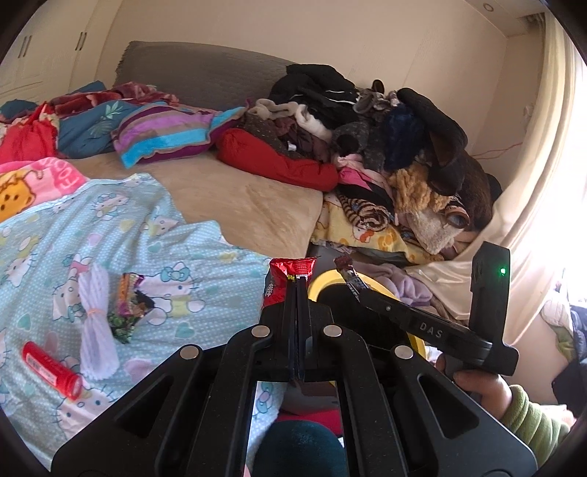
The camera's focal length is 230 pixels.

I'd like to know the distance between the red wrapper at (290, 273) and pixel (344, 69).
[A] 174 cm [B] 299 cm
A
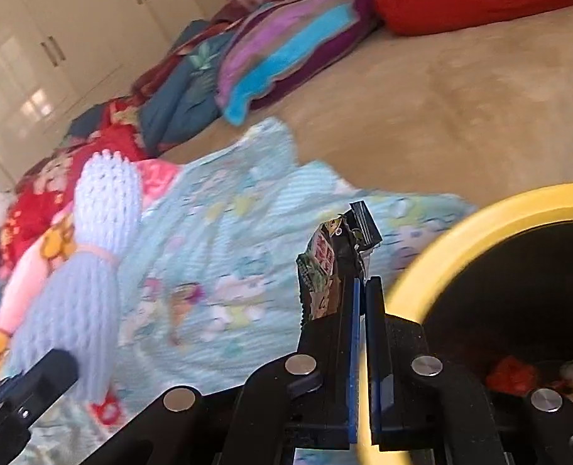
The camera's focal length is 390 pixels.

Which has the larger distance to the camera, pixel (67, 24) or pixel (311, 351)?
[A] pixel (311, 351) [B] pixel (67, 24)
B
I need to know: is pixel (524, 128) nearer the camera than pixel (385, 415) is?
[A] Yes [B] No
B
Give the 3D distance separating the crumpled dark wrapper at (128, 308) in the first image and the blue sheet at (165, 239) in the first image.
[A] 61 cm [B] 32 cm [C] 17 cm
C
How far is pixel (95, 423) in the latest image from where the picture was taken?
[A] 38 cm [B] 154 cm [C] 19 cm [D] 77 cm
A
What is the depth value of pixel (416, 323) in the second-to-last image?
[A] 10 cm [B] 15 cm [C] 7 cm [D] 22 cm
B
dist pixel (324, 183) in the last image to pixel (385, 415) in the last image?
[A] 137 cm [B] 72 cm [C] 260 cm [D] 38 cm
D
